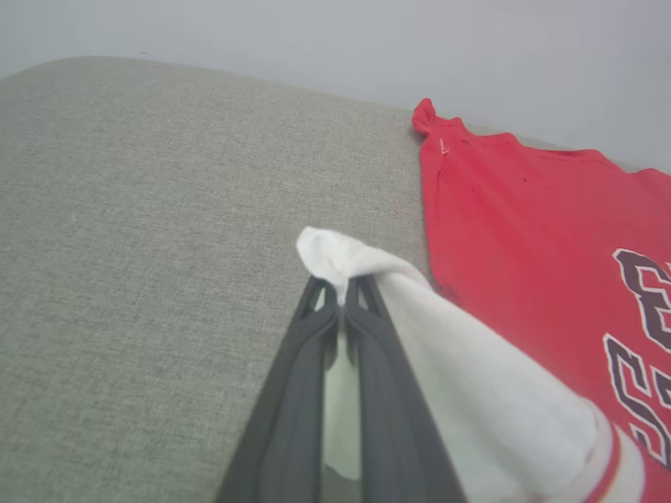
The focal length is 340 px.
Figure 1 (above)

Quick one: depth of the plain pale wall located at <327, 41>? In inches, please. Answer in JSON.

{"estimate_in": 19.0}

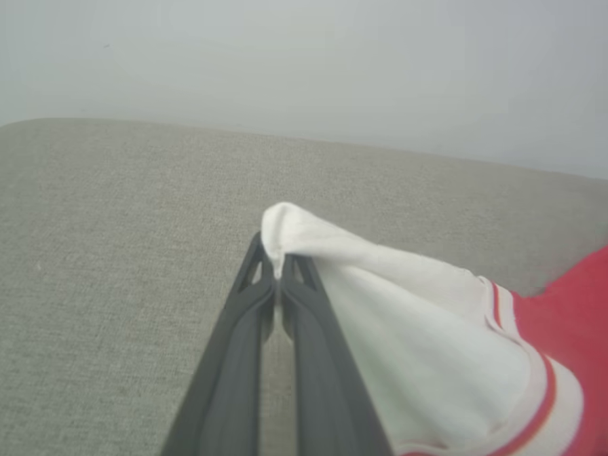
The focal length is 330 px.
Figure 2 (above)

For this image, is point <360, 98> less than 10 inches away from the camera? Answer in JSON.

{"estimate": false}

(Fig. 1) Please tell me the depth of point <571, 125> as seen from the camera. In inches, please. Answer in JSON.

{"estimate_in": 20.0}

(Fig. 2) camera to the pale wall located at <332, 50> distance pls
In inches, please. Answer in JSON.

{"estimate_in": 20.0}

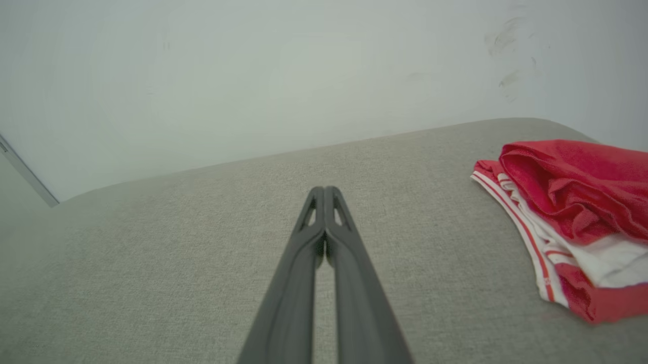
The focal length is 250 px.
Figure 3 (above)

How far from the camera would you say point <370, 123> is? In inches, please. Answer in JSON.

{"estimate_in": 24.3}

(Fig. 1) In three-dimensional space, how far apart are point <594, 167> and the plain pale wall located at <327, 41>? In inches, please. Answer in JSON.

{"estimate_in": 15.2}

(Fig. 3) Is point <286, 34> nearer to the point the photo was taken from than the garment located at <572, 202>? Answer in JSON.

{"estimate": false}

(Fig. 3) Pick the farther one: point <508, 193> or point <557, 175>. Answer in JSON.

{"estimate": "point <508, 193>"}

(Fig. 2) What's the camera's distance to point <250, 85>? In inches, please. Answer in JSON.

{"estimate_in": 21.2}

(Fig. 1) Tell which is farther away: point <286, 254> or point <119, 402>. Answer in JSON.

{"estimate": "point <286, 254>"}

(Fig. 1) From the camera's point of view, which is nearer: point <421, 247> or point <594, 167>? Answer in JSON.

{"estimate": "point <421, 247>"}

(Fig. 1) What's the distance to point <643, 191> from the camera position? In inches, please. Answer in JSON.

{"estimate_in": 12.5}

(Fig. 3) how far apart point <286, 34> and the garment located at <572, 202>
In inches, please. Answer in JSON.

{"estimate_in": 22.1}

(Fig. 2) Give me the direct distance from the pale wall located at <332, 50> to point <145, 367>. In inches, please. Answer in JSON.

{"estimate_in": 19.7}

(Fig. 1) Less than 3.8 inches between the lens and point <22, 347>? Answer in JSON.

{"estimate": false}

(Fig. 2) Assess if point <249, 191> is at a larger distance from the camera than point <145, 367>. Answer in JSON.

{"estimate": true}

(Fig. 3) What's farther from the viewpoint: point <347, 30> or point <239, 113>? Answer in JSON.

{"estimate": "point <239, 113>"}

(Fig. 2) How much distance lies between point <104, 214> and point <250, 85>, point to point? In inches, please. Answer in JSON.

{"estimate_in": 14.5}

